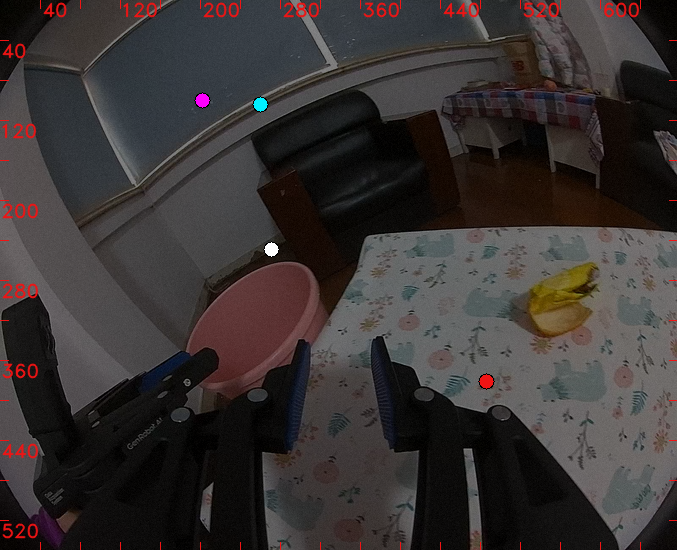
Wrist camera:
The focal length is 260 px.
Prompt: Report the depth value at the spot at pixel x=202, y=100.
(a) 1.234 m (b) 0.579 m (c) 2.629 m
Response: a

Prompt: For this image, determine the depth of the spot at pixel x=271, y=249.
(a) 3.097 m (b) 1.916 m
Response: b

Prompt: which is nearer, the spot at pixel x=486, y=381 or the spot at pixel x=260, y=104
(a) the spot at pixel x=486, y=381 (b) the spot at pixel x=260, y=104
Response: a

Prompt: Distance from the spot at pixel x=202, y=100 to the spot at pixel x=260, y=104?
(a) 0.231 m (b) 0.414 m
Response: b

